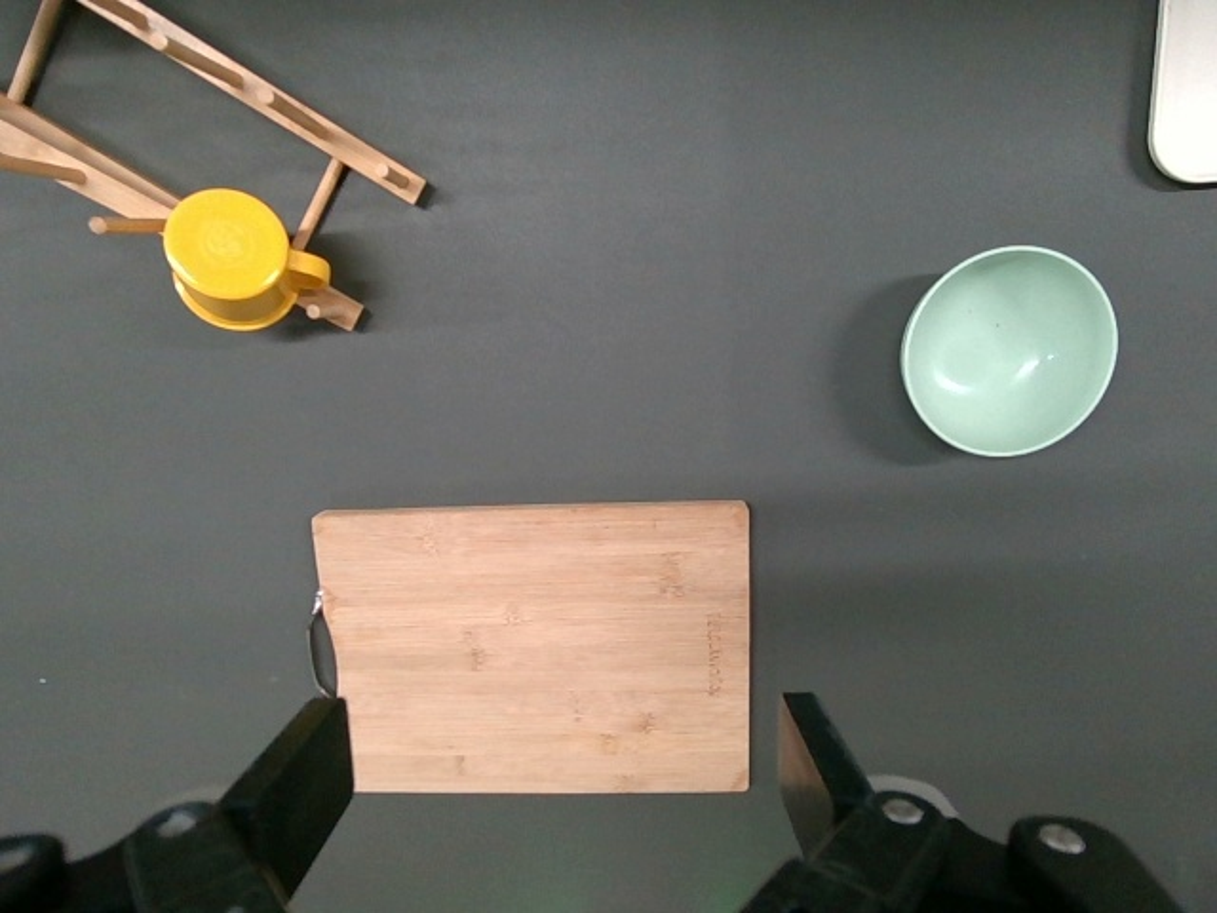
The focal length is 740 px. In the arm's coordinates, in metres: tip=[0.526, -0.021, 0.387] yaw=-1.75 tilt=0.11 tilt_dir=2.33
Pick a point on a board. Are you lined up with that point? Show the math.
Board: at (539, 647)
Spot straight below the gripper: (634, 455)
Error right in the picture ≈ -0.076 m
Error up in the picture ≈ -0.149 m
Picture right, in the arm's axes = (cos(yaw), sin(yaw)) = (cos(-1.75), sin(-1.75)) = (-0.178, -0.984)
Picture up, in the arm's axes = (-sin(yaw), cos(yaw)) = (0.984, -0.178)
Move = error right × picture right + error up × picture up = -0.076 × (-0.178, -0.984) + (-0.149) × (0.984, -0.178) = (-0.133, 0.101) m
Goal = tip + move = (0.526, -0.021) + (-0.133, 0.101) = (0.393, 0.080) m
Distance to move = √((-0.133)² + 0.101²) = 0.167 m
Lined up (within 0.02 m)? 0.167 ≥ 0.02, so no
